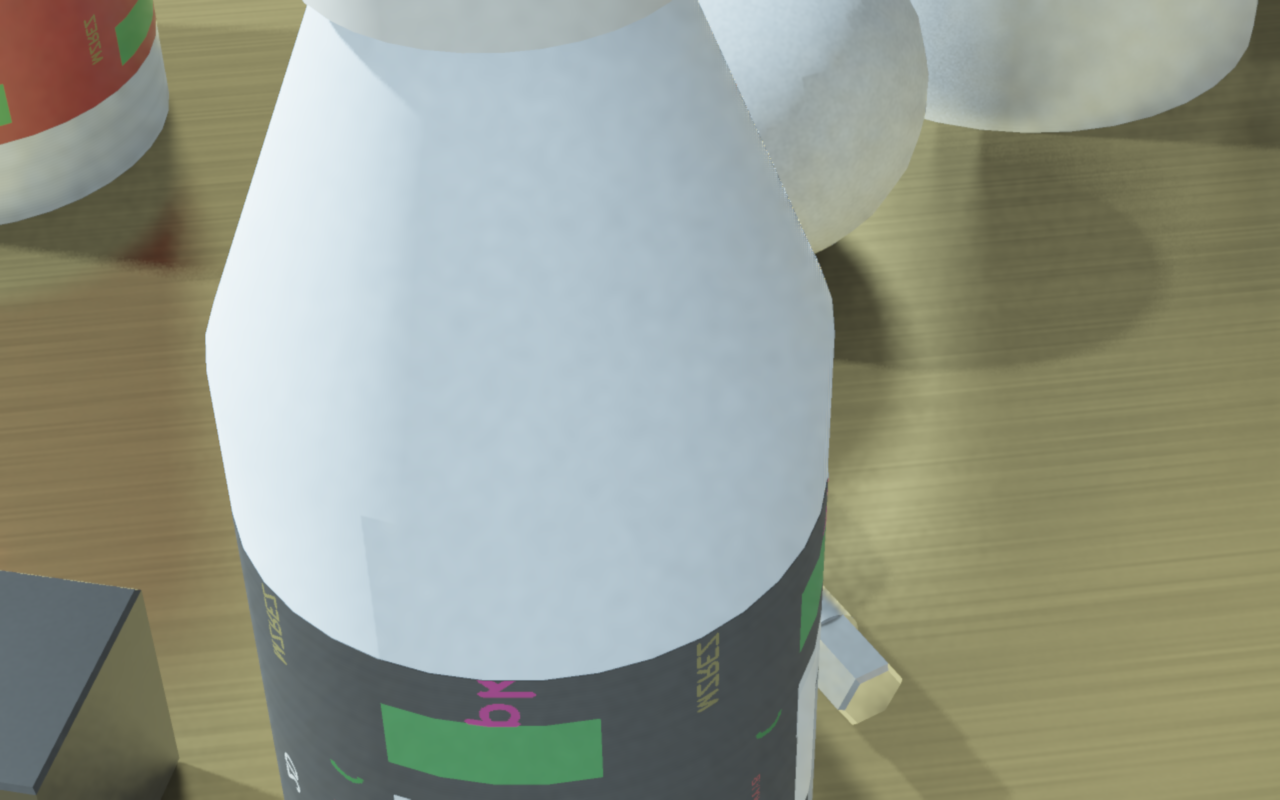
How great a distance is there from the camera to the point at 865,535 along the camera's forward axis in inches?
12.43

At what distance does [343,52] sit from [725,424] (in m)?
0.038

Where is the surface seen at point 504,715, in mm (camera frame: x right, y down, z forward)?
(-10, 24, 176)

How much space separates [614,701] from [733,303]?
3.3 cm

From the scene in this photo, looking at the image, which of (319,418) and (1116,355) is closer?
(319,418)

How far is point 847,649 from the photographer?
0.276m

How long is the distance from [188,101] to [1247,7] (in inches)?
7.27

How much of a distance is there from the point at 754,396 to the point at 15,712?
0.119 metres

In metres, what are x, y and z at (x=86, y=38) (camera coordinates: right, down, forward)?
(-0.088, -0.058, 0.365)

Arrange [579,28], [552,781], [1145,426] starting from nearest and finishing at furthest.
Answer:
[579,28] < [552,781] < [1145,426]

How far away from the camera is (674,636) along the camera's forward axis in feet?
0.573

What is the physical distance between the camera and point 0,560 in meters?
0.315

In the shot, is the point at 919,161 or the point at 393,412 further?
the point at 919,161

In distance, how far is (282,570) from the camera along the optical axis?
177mm

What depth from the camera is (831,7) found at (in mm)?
325

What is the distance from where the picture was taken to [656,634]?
173 millimetres

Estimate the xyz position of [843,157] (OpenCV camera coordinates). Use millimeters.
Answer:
(29, -35, 329)

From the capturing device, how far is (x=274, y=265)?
166mm

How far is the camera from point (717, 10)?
1.060 feet

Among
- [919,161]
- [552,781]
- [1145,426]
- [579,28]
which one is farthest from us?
[919,161]

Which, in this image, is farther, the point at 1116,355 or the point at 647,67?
the point at 1116,355
